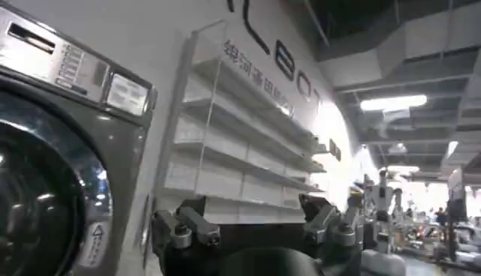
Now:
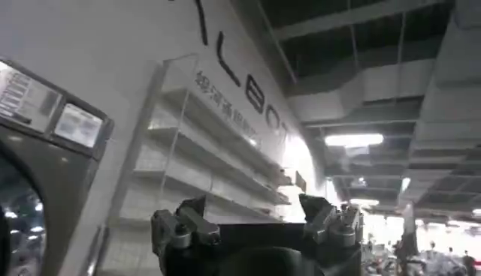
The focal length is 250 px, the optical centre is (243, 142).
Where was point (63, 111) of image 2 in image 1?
[112, 81]
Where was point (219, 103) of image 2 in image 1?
[250, 73]
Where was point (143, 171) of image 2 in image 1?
[182, 142]
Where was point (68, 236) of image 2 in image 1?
[129, 200]
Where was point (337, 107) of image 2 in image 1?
[373, 68]
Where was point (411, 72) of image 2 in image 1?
[466, 19]
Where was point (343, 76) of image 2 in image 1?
[382, 33]
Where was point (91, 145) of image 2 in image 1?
[139, 114]
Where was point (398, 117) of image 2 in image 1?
[446, 74]
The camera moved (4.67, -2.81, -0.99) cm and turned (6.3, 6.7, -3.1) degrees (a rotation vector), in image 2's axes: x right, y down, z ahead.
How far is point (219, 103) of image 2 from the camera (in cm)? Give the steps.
Same point in image 1: (250, 73)
Lens distortion: small
With the camera's turn undone = (250, 73) rotated by (-6.3, -6.7, 3.1) degrees = (224, 101)
Disparity in x = 224 - 219 = 5 px, too small to triangulate
Estimated depth ≈ 285.2 cm
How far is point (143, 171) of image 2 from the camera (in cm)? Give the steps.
Same point in image 1: (182, 142)
Lens distortion: small
With the camera's turn undone = (182, 142) rotated by (-6.3, -6.7, 3.1) degrees = (149, 166)
Disparity in x = 149 - 143 = 6 px, too small to triangulate
Estimated depth ≈ 167.6 cm
